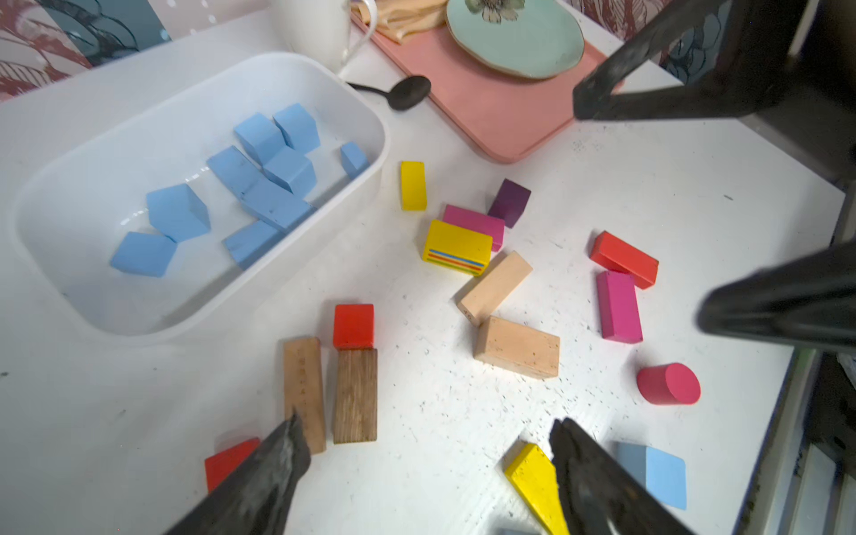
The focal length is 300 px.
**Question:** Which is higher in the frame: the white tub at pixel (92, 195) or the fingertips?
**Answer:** The white tub at pixel (92, 195).

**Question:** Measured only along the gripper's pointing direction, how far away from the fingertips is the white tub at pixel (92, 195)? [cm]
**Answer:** 16.6

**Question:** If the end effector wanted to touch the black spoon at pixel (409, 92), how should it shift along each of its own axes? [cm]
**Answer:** left by 1.8, up by 9.4, forward by 32.8

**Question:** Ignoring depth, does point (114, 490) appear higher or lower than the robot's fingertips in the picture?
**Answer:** Lower.

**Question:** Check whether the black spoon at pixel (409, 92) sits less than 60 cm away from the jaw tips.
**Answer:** Yes.

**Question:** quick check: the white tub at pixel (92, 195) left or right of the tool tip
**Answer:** left

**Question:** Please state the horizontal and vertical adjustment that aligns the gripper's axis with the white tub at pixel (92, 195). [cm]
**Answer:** left by 25.8, up by 2.6

